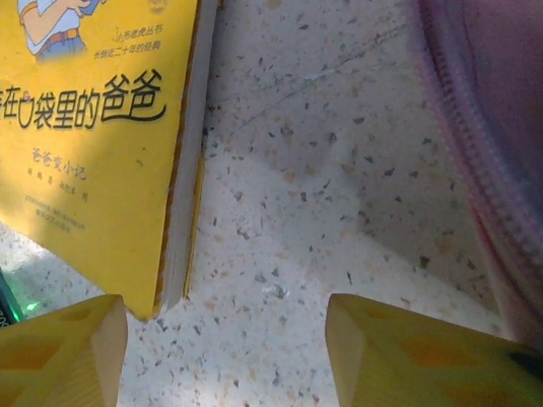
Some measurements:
In my own camera frame, to point at the yellow book near column 97, row 8 I have to go up.
The forward offset of the yellow book near column 97, row 8 from the gripper's fingertips along the gripper's pointing direction is 88 mm.
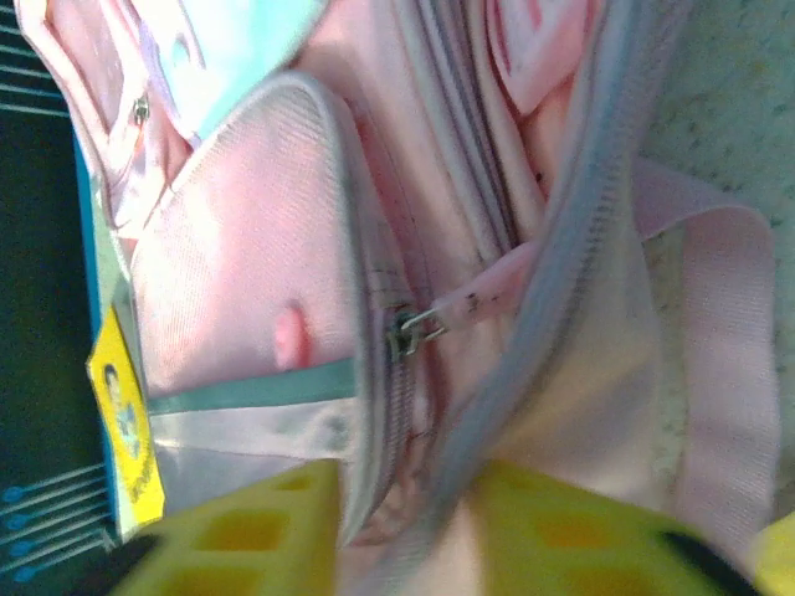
In my own camera frame, to point at the bag near column 381, row 207 I have to go up.
The forward offset of the bag near column 381, row 207 from the gripper's fingertips along the gripper's pointing direction is 62 mm.
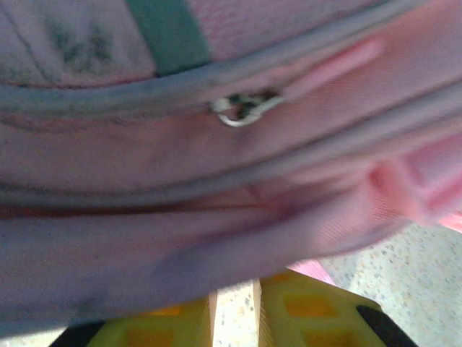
In my own camera frame, to point at the small metal zip slider near column 250, row 108 I have to go up.
